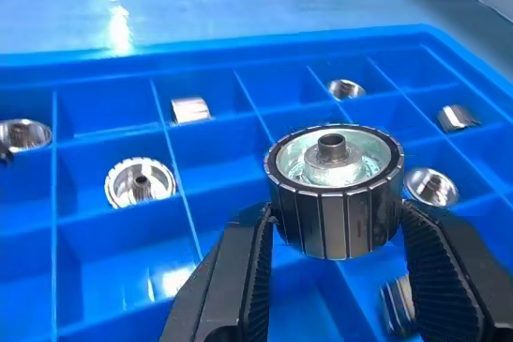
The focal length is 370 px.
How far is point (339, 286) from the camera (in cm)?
16.8
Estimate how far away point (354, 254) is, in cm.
9.2
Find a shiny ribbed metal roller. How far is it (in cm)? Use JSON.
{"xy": [335, 175], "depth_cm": 8.8}
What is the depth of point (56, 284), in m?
0.145
